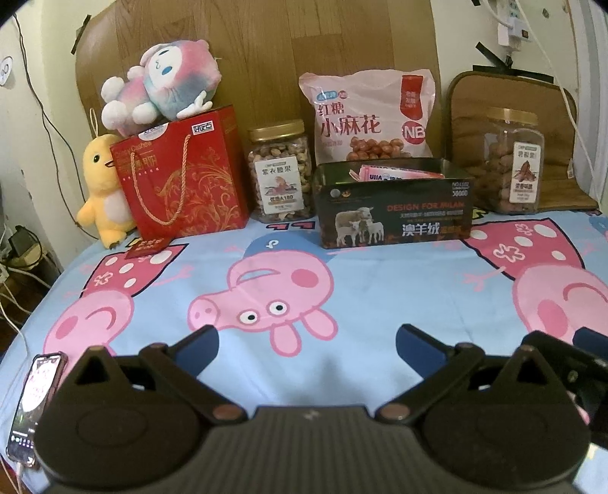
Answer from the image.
In terms of depth, which comes first from the camera: the yellow duck toy at <100, 186> or the pink-and-blue plush at <163, 82>? The pink-and-blue plush.
What's the distance from my viewpoint to the cashew jar at <281, 171> (cm)? 39.4 centimeters, roughly.
How far does the camera sit from the wood-grain board at <247, 57> (cm)? Somewhere near 39.3 centimeters.
Say the depth of the cartoon-pig sheet at <380, 274>. Report lengths in cm. Depth: 29.6 centimeters.
Along the viewing direction, how far away is the surface at <461, 84> (cm)? Around 38.7 centimeters.
Compute the depth of the pink snack bag at <371, 114> in camera coordinates. Report lengths in cm. 39.3 centimeters.
Which one's further back, the dark open box at <395, 211> or the surface at <398, 320>? The dark open box at <395, 211> lies farther out.
